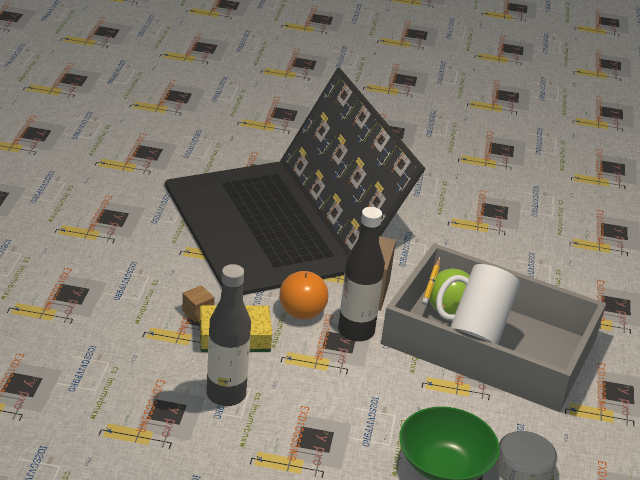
depth of the mug at column 482, row 302 (m): 1.95
depth of the bottle at column 363, row 281 (m): 1.95
depth of the can at column 526, row 457 (m): 1.80
depth of the pencil at column 431, row 283 (m): 2.05
depth of point column 152, row 331 (m): 2.00
